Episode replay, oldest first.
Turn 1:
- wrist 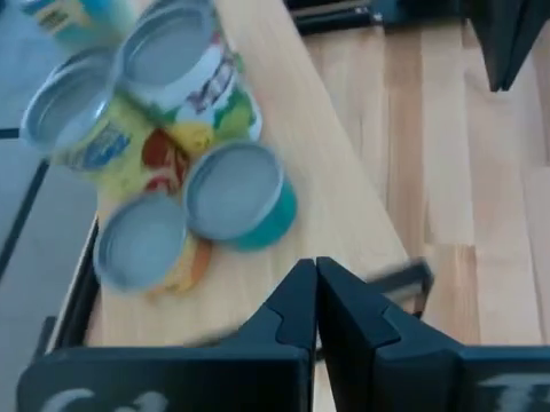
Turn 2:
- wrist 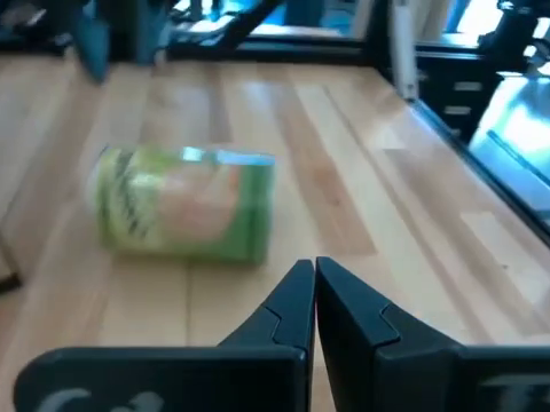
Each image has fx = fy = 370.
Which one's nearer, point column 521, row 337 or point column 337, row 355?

point column 337, row 355

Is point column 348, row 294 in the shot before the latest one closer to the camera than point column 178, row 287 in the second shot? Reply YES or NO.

YES

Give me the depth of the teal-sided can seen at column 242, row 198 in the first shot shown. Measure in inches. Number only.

8.6

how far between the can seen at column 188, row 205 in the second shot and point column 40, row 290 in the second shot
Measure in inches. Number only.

4.0

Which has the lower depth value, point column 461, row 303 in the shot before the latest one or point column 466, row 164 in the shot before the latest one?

point column 461, row 303 in the shot before the latest one

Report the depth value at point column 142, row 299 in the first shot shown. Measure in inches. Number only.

9.4

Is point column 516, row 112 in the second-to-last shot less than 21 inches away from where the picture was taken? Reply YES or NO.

YES

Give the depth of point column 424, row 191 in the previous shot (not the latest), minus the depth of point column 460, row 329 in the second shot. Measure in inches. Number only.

5.6

